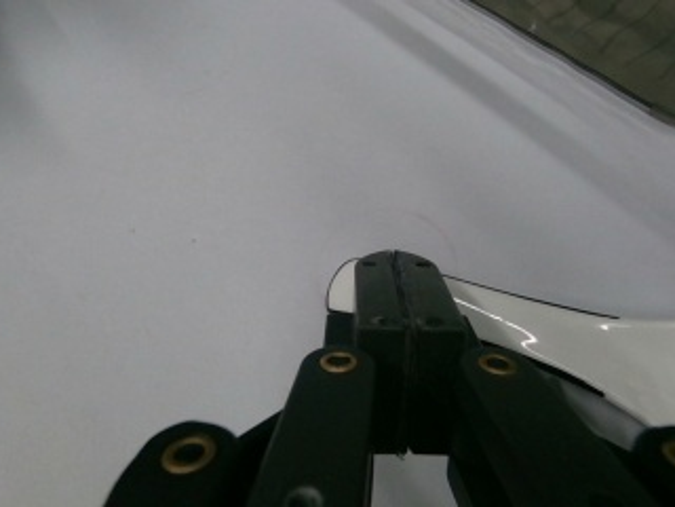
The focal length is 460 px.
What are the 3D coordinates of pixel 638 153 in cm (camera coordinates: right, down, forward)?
(8.6, -2.9, 12.9)

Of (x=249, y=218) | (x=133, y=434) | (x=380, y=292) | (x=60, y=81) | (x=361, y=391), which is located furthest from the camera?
(x=60, y=81)

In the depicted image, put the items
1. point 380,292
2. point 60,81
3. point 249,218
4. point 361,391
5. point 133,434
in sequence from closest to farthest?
point 361,391
point 380,292
point 133,434
point 249,218
point 60,81

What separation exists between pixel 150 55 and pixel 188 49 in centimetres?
1.6

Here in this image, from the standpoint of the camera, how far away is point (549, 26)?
145 millimetres

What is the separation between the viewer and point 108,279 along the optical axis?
143 mm

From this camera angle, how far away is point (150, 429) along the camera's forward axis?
120mm

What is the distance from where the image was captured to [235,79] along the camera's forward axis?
0.172 metres

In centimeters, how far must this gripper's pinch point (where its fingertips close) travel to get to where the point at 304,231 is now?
3.5

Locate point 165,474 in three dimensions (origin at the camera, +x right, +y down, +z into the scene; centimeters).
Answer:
(-1.9, 2.5, 5.2)

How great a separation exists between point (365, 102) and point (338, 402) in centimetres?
11.9

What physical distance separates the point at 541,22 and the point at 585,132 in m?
0.041

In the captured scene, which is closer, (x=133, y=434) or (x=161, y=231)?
(x=133, y=434)

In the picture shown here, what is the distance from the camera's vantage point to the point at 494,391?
0.204 ft

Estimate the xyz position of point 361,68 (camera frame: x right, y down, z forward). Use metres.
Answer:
(0.009, -0.066, 0.163)

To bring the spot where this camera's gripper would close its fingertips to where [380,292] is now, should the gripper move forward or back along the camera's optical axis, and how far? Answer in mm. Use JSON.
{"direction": "back", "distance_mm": 27}

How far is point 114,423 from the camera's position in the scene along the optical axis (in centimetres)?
12.2

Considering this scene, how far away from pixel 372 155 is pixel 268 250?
0.145 ft

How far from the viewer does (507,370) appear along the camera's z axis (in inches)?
2.63

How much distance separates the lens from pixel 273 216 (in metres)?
0.142

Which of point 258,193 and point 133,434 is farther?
point 258,193

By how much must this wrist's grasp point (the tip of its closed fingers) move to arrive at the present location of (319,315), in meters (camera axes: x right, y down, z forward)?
(-0.016, 0.010, 0.013)

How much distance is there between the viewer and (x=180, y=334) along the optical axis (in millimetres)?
130

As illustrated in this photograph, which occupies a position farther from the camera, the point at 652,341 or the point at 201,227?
the point at 201,227

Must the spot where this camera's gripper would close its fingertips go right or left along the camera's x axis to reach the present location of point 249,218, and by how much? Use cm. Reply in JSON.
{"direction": "left", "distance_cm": 3.8}
